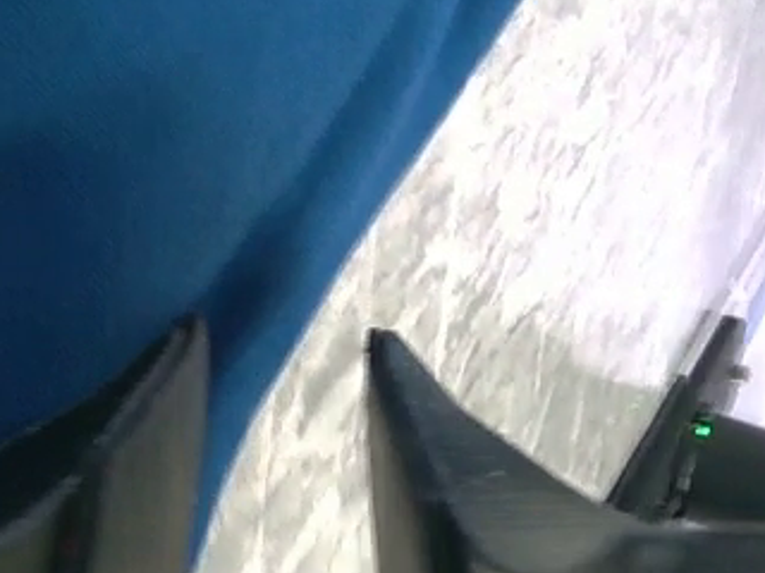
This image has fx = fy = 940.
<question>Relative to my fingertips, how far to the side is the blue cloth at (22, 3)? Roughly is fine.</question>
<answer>left: 31 millimeters</answer>
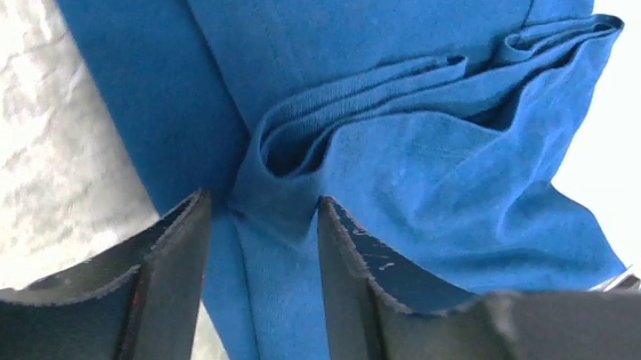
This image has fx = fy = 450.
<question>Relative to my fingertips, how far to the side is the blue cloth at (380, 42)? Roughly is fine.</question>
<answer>right: 43 millimeters</answer>
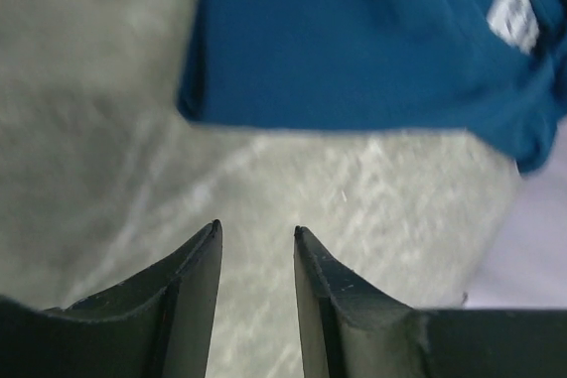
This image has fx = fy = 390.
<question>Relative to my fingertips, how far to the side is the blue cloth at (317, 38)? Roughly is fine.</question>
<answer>right: 25 millimeters</answer>
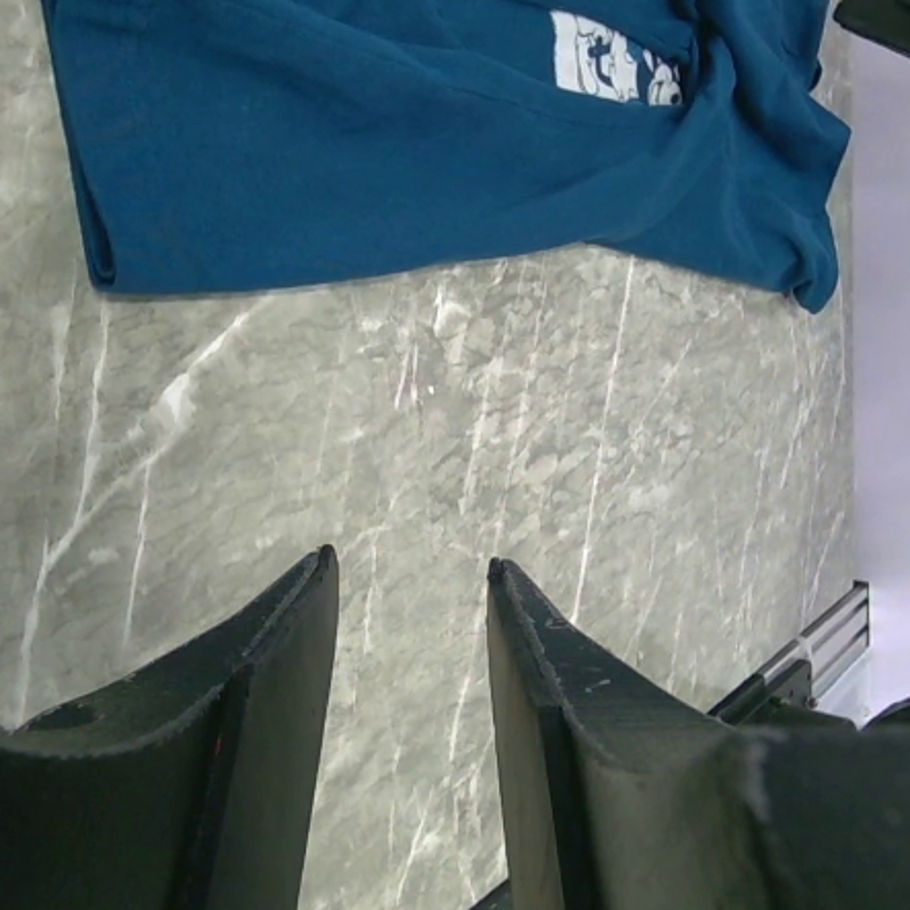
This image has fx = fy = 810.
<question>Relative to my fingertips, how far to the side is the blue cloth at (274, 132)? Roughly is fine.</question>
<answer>left: 55 millimeters</answer>
